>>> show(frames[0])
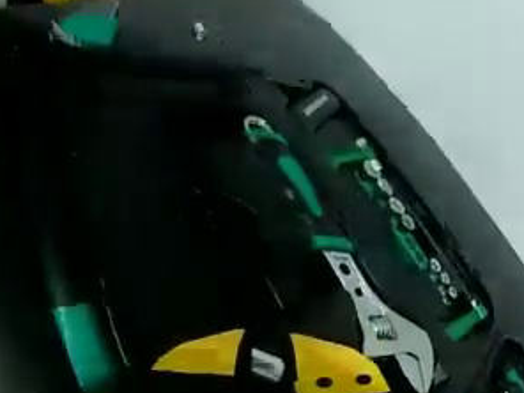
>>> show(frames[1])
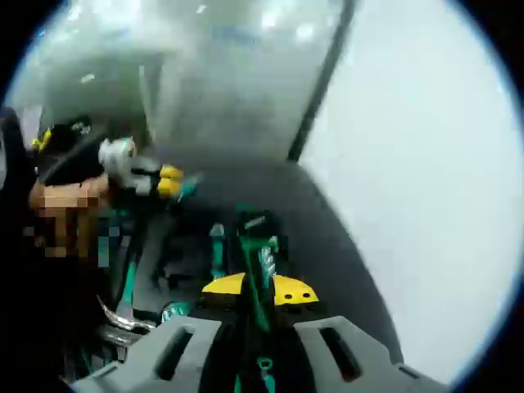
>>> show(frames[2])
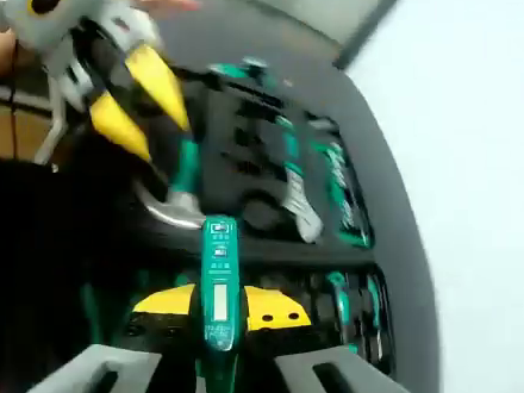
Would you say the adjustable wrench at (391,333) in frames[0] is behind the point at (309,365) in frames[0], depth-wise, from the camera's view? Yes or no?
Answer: yes
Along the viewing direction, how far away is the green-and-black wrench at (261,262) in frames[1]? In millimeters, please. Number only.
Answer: 290
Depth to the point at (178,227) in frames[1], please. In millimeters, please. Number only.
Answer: 288
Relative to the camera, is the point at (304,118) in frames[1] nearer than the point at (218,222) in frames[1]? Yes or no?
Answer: no
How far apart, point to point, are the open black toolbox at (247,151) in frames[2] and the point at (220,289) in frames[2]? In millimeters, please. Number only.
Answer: 226
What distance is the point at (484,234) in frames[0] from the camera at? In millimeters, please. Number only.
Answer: 409
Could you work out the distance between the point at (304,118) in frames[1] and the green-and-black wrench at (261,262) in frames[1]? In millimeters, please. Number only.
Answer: 751
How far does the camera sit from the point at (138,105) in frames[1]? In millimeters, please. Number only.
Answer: 602
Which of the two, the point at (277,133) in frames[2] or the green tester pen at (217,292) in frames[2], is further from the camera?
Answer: point at (277,133) in frames[2]
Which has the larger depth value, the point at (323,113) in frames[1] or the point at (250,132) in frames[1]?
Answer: point at (250,132) in frames[1]
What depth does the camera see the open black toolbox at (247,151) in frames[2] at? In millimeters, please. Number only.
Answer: 312
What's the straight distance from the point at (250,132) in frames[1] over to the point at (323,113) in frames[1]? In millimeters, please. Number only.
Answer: 372
